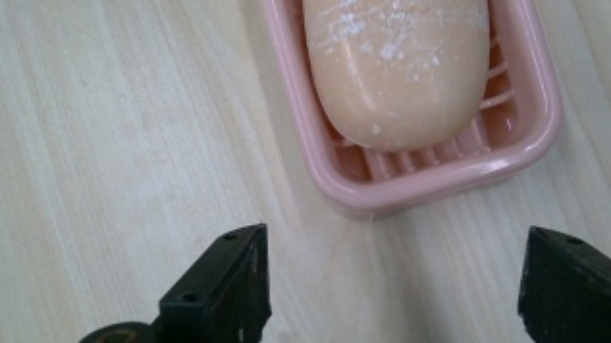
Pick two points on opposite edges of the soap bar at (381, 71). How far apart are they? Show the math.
Actual size ≈ 5.4 cm
Edges: (313, 71), (486, 71)
Size in the image = 486 - 313 = 173 px
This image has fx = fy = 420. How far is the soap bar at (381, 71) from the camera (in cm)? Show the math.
Distance = focal length · actual size / size in the image = 420 · 5.4 / 173 = 13.1 cm
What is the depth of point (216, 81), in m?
0.170
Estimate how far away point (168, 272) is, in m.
0.167
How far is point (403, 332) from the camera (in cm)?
16.2
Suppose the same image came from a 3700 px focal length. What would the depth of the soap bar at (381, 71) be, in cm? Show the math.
Distance = focal length · actual size / size in the image = 3700 · 5.4 / 173 = 115.5 cm
